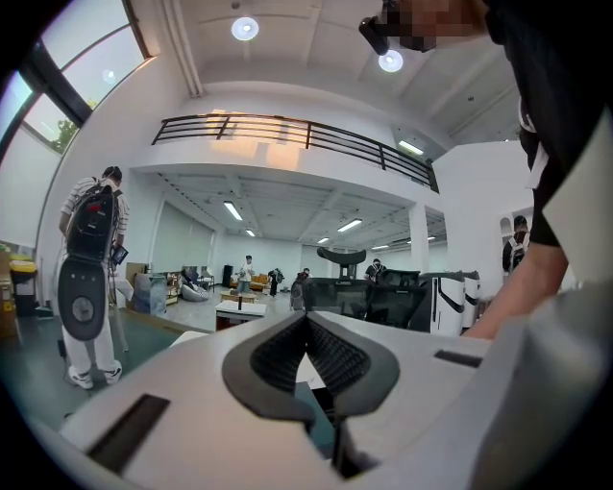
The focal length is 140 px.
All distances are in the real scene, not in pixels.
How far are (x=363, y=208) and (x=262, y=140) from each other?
2.65m

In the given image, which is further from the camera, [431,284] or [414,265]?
[414,265]

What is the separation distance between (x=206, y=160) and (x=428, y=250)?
12.903ft

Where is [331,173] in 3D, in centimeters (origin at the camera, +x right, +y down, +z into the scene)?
(37.4, -104.9, 197.3)

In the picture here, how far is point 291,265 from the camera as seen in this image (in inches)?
228.15

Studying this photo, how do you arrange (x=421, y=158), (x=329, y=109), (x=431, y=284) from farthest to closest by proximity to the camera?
(x=421, y=158) > (x=329, y=109) > (x=431, y=284)

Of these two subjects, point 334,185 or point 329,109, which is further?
point 329,109

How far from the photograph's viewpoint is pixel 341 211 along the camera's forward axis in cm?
376.0

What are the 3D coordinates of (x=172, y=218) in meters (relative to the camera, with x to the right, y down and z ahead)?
(-3.626, -0.699, 3.056)

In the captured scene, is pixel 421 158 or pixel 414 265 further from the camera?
pixel 421 158

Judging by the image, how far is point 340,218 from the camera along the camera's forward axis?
424.5 centimetres

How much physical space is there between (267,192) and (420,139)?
510.4 centimetres

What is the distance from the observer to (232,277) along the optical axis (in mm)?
5377

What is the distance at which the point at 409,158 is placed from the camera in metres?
2.67

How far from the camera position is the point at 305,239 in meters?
5.84

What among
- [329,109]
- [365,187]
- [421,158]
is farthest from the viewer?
[421,158]

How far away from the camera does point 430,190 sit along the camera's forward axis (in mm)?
2425

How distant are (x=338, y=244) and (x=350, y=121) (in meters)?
4.42

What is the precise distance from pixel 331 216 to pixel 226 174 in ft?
9.76

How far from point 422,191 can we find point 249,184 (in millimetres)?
3509

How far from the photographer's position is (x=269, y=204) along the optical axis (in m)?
3.59

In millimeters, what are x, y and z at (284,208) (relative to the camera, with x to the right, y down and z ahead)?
(-586, -978, 3832)

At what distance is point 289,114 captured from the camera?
91.45 inches
